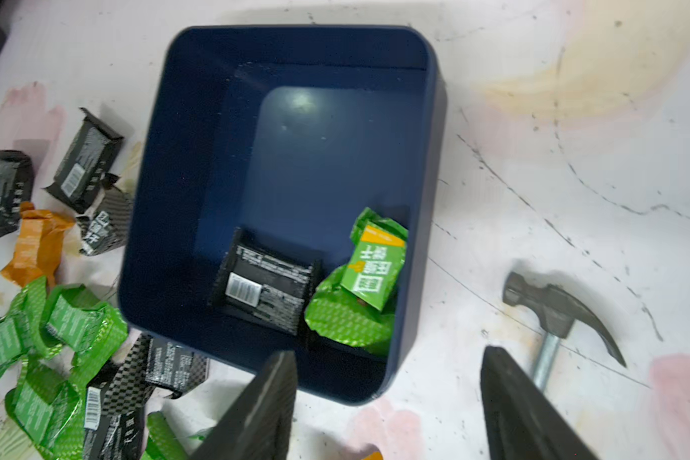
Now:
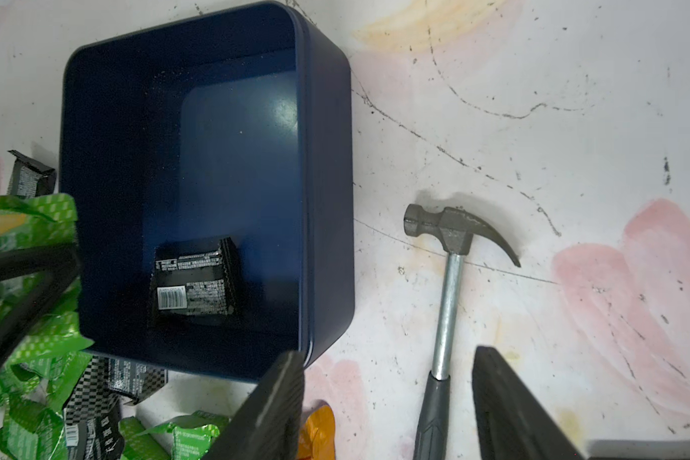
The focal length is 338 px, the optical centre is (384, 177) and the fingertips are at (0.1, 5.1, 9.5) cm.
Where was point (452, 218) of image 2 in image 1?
[558, 299]
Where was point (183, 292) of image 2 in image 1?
[257, 290]
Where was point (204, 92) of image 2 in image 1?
[291, 92]
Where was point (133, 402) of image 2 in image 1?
[172, 396]
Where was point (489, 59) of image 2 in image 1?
[615, 147]
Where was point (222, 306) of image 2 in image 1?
[295, 325]
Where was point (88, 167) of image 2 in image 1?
[169, 144]
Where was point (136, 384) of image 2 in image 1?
[179, 377]
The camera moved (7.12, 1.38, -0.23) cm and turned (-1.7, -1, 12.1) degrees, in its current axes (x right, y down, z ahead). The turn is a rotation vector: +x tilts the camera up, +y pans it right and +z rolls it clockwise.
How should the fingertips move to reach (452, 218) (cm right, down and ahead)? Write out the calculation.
Same point in image 1: (558, 299)
Lens distortion: small
Without the rotation = (558, 299) rotated by (1.7, 1, -12.1) degrees = (585, 249)
Disparity in x = 585 − 452 = 133 px
Pixels from centre = 585 − 384 = 201 px
Depth = (focal length × move right − pixels from centre × move ahead) / disparity = (338 × 7.12 − 201 × (-0.23)) / 133 = (2406.56 − (-46.23)) / 133 = 2452.79 / 133 = 18.4 cm
Right of the camera = (x − centre x) × depth / focal length = (452 − 384) × 18.4 / 338 = 3.7 cm
Down from the camera = (y − centre y) × depth / focal length = (218 − 177) × 18.4 / 338 = 2.2 cm
From the fingertips = (right, down, depth) − fingertips = (3.7, 2.2, 18.4) − (0.1, 5.1, 9.5) = (3.6, -2.9, 8.9) cm
If I closed now, would that point be between the fingertips? no
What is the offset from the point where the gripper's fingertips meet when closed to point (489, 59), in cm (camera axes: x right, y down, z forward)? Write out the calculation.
Same point in image 1: (615, 147)
Lens distortion: small
Without the rotation = (615, 147) rotated by (1.7, 1, -12.1) degrees = (612, 87)
Disparity in x = 612 − 489 = 123 px
Pixels from centre = 612 − 384 = 228 px
Depth = (focal length × move right − pixels from centre × move ahead) / disparity = (338 × 7.12 − 228 × (-0.23)) / 123 = (2406.56 − (-52.44)) / 123 = 2459 / 123 = 20.0 cm
Right of the camera ≈ 6.2 cm
Down from the camera ≈ -6.5 cm
From the fingertips = (right, down, depth) − fingertips = (6.2, -6.5, 20.0) − (0.1, 5.1, 9.5) = (6.1, -11.6, 10.5) cm
If I closed now, would that point be between the fingertips? no
